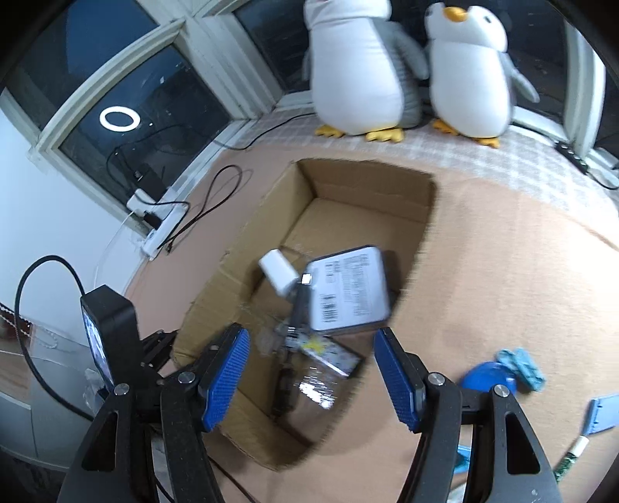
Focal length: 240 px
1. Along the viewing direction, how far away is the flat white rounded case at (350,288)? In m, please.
0.195 m.
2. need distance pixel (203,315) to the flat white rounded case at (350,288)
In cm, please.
15.2 cm.
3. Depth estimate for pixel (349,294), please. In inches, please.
7.6 in.
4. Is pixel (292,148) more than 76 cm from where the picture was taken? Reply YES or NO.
NO.
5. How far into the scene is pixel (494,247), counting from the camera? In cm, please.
18.4 cm.
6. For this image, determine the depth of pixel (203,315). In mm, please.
228 mm.
